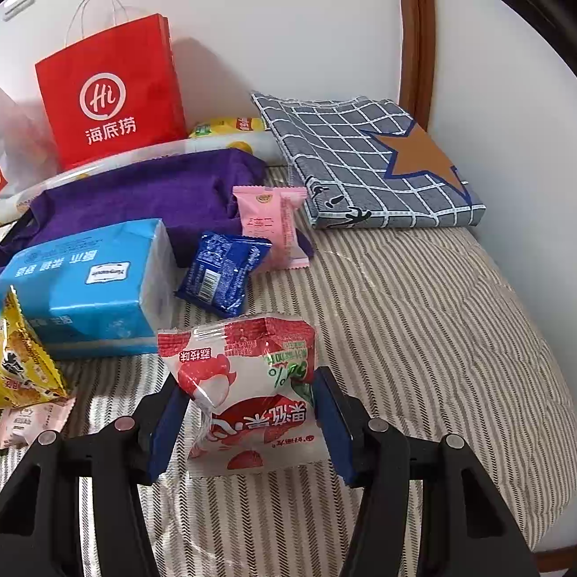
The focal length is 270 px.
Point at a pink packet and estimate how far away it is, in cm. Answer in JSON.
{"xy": [266, 209], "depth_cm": 18.5}
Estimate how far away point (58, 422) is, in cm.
12.2
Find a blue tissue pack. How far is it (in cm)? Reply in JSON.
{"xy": [94, 293], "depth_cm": 13.3}
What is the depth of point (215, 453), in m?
0.099
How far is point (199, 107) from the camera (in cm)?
42.0
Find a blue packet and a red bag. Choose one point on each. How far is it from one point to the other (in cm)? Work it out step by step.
Blue packet: at (215, 281), depth ~ 18.9 cm
Red bag: at (111, 96), depth ~ 29.2 cm
Gap across the image ~ 35.6 cm
Depth gap = 29.2 - 18.9 = 10.3 cm
Straight-line distance = sqrt(gap across the image**2 + depth gap**2) = sqrt(35.6**2 + 10.3**2) = 37.1 cm
